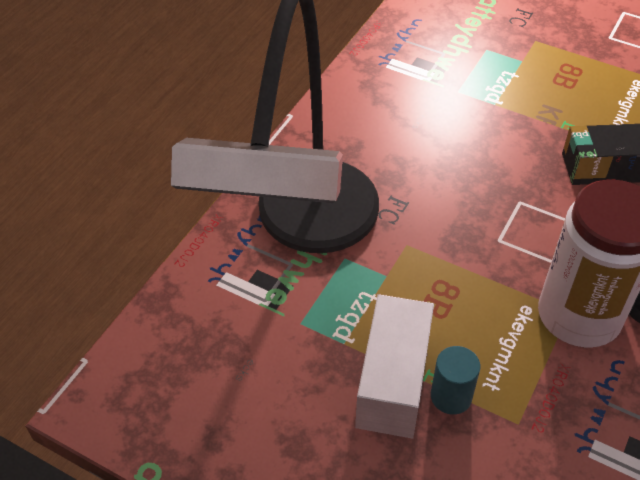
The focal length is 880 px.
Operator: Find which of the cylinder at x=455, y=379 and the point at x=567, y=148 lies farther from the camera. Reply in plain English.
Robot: Out of the cylinder at x=455, y=379 and the point at x=567, y=148, the one further from the camera is the point at x=567, y=148.
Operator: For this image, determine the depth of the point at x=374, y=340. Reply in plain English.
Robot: The estimated depth of the point at x=374, y=340 from the camera is 71.7 cm.
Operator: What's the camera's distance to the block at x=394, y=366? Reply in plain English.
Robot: From the lens, the block at x=394, y=366 is about 70.2 cm away.
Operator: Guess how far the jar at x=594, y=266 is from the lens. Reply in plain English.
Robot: The jar at x=594, y=266 is at a depth of 68.8 cm.
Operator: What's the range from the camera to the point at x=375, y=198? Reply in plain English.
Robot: The distance from the camera to the point at x=375, y=198 is 86.6 cm.
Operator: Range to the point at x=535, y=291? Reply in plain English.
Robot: Seen from the camera, the point at x=535, y=291 lies at a depth of 81.4 cm.
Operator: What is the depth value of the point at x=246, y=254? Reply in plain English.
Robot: From the viewpoint of this photo, the point at x=246, y=254 is 84.3 cm away.
